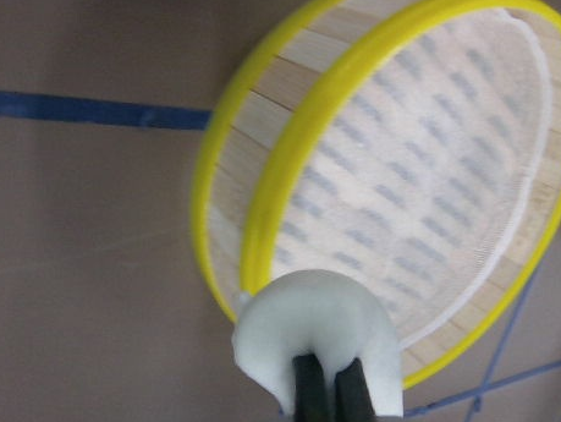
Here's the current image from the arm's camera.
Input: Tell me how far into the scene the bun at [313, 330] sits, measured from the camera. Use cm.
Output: About 15.6cm.
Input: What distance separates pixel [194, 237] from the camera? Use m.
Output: It's 0.272m away.
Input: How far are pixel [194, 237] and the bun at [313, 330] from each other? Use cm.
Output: Best guess: 12.8cm.
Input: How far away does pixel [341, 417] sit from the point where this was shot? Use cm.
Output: Estimated at 12.7cm.
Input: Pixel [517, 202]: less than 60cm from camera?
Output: Yes
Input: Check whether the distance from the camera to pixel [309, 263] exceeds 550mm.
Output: No
